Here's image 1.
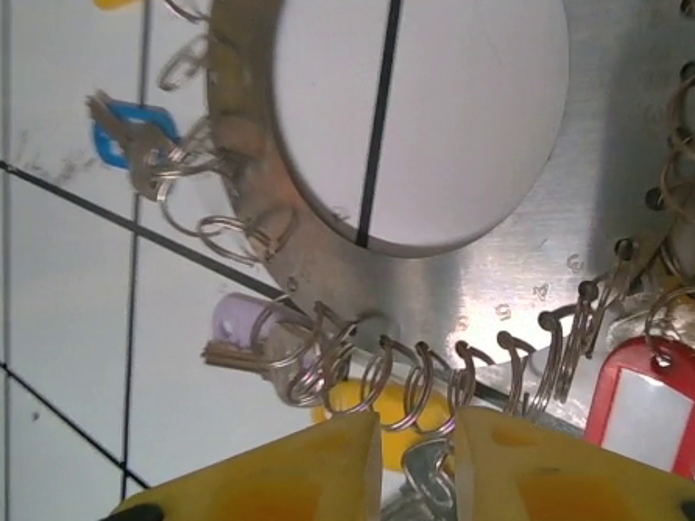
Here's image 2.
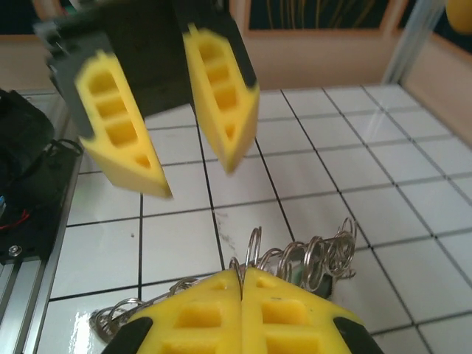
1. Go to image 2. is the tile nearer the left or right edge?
Right
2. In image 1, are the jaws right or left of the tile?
Right
